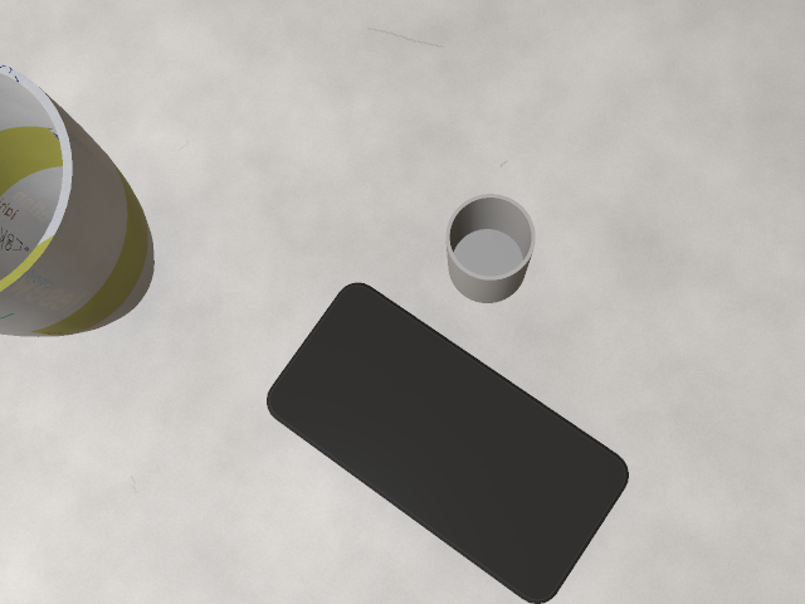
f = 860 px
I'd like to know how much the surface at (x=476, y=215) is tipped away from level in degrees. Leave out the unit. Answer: 90
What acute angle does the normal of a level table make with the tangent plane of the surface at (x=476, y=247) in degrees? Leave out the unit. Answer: 90
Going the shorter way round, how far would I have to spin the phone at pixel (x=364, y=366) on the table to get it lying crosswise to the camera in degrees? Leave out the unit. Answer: 35
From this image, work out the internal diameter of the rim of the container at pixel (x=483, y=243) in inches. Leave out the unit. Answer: 1.3
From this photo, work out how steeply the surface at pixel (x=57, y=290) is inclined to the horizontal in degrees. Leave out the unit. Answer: 89
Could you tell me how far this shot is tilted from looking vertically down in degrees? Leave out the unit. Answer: 12
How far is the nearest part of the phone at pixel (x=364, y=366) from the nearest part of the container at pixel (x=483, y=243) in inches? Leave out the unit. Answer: 0.8
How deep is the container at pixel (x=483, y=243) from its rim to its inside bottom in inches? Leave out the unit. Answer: 1.8
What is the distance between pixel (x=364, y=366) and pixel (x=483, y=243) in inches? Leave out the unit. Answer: 3.0
